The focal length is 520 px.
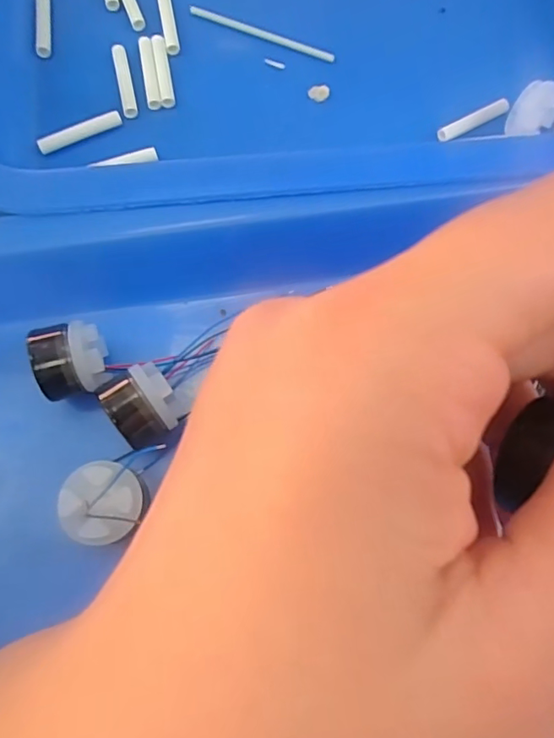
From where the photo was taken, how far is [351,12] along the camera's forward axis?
0.211m

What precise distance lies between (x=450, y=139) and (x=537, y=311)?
0.153 meters

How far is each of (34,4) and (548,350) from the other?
0.747 ft

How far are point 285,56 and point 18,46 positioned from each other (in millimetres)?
99

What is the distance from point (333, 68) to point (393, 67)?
0.024 metres

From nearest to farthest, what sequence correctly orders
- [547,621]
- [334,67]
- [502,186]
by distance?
[547,621] → [502,186] → [334,67]

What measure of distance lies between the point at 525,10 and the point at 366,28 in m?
0.066

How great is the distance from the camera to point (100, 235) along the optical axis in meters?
0.154

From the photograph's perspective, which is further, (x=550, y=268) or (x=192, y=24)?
(x=192, y=24)

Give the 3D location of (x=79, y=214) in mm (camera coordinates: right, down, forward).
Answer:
(-57, -44, 149)

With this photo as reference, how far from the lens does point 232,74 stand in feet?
0.657

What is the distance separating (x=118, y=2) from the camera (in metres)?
0.205

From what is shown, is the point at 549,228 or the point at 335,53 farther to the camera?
the point at 335,53

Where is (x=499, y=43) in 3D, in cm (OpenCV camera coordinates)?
(9.0, -13.1, 20.9)

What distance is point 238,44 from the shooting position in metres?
0.203

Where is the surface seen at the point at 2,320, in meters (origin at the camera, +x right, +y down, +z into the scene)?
(-0.091, -0.016, 0.172)

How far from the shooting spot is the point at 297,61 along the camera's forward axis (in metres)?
0.203

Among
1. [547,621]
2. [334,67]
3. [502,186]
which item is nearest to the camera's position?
[547,621]

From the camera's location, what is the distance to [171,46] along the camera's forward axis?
199 mm

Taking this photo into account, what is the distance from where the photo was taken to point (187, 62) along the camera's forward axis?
0.199 meters

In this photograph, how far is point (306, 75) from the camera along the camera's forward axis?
0.202 metres
